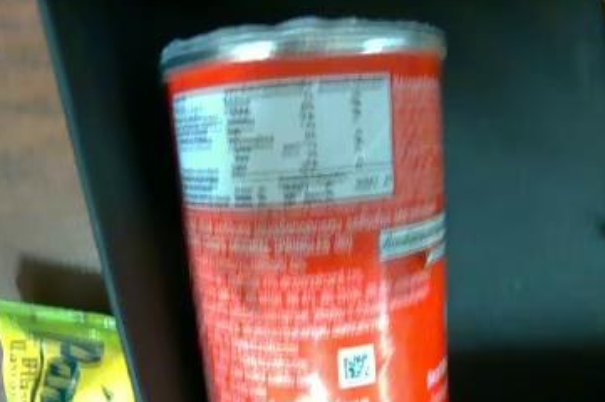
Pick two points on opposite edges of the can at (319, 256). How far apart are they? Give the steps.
Actual size ~ 5.7 cm
Edges: (189, 258), (442, 255)
Size in pixels = sqrt((442 - 189)**2 + (258 - 255)**2) = 253 px
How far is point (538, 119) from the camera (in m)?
0.17
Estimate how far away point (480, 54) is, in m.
0.17
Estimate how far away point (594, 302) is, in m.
0.19
